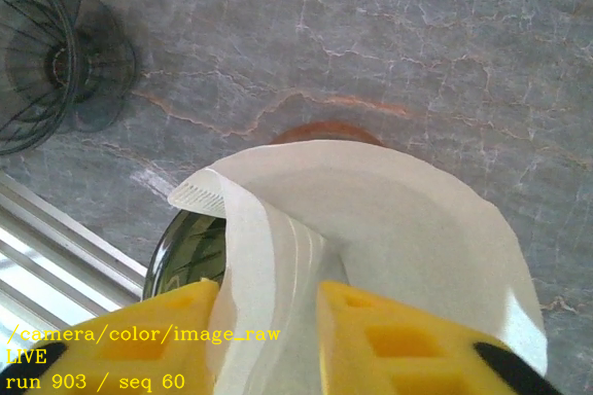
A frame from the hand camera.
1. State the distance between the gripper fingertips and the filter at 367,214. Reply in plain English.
roughly 5.0 cm
